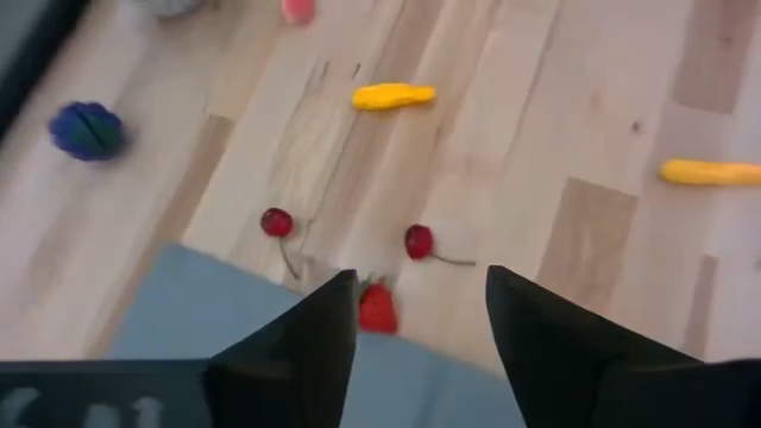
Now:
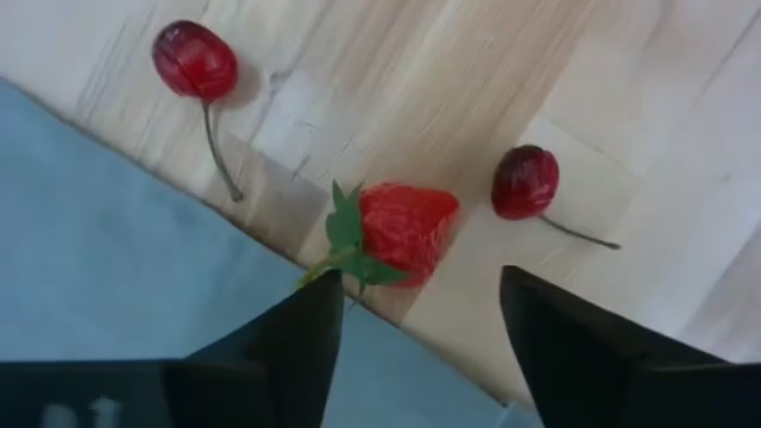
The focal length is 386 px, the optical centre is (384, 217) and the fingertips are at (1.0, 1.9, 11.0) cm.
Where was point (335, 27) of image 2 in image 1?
[330, 199]
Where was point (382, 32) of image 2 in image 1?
[350, 195]
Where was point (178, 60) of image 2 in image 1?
[269, 224]
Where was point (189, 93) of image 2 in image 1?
[273, 235]
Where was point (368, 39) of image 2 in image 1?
[345, 199]
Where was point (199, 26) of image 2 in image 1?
[277, 209]
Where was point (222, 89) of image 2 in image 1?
[287, 232]
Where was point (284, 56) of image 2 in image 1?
[311, 213]
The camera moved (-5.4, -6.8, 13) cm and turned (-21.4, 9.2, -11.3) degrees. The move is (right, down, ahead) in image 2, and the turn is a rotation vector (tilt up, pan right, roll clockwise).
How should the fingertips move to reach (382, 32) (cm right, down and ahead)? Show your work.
Same point in image 1: (350, 195)
Lens distortion: small
Without the rotation = (350, 195) rotated by (21.4, -9.2, 11.3) degrees = (300, 23)
Disparity in x = 300 - 382 = -82 px
Pixels from centre = 300 - 384 = -84 px
Depth = (focal length * move right - pixels from centre * move ahead) / disparity = (386 * (-5.4) - (-84) * 13) / (-82) = (-2084.4 - (-1092)) / (-82) = -992.4 / (-82) = 12.1 cm
Right of the camera = (x - centre x) * depth / focal length = (382 - 384) * 12.1 / 386 = -0.1 cm
Down from the camera = (y - centre y) * depth / focal length = (32 - 217) * 12.1 / 386 = -5.8 cm
From the fingertips = (right, down, depth) - fingertips = (-0.1, -5.8, 12.1) - (1.0, 1.9, 11.0) = (-1.1, -7.7, 1.1) cm
Between the fingers? no
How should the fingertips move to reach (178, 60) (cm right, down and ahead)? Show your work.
Same point in image 1: (269, 224)
Lens distortion: small, but the parallax is too slight for a reliable depth
Depth ≈ 10.9 cm
Right of the camera = (x - centre x) * depth / focal length = (178 - 384) * 10.9 / 386 = -5.8 cm
Down from the camera = (y - centre y) * depth / focal length = (60 - 217) * 10.9 / 386 = -4.4 cm
From the fingertips = (right, down, depth) - fingertips = (-5.8, -4.4, 10.9) - (1.0, 1.9, 11.0) = (-6.8, -6.3, -0.1) cm
Between the fingers? no
